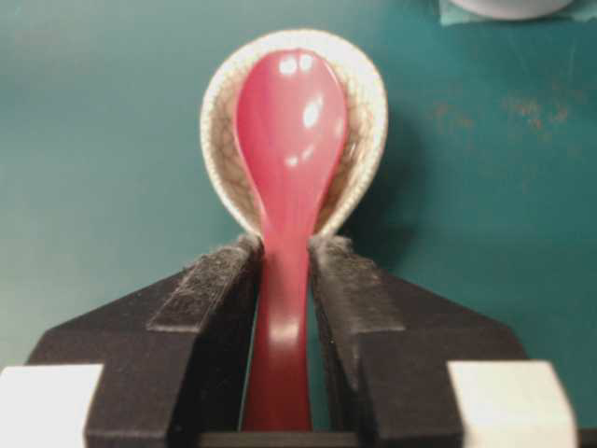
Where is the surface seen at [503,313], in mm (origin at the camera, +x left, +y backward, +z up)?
(-63, -184, -24)

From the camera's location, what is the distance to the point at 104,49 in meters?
0.262

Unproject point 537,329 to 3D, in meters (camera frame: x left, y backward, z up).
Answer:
(-0.073, -0.181, -0.029)

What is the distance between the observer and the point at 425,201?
0.208 m

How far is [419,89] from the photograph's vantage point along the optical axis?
9.24 inches

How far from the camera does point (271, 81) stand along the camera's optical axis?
20.3 cm

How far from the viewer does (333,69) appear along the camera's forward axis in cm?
21.1

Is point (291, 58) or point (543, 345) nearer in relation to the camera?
point (543, 345)

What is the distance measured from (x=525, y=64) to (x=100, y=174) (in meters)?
0.169

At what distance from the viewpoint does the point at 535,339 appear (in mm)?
179

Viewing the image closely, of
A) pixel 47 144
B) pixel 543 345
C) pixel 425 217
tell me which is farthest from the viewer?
pixel 47 144

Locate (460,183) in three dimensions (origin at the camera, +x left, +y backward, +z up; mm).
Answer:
(-58, -210, 17)

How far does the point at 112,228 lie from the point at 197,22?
106mm

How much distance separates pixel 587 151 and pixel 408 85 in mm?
69

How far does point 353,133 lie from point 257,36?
0.266ft

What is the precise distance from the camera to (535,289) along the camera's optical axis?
187 mm

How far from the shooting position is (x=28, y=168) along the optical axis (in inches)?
9.12

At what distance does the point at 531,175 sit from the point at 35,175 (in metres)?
0.181

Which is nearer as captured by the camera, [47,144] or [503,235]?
[503,235]

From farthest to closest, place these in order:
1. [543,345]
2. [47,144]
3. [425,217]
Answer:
[47,144]
[425,217]
[543,345]

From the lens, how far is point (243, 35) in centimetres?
25.9

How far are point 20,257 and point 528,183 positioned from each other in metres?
0.178
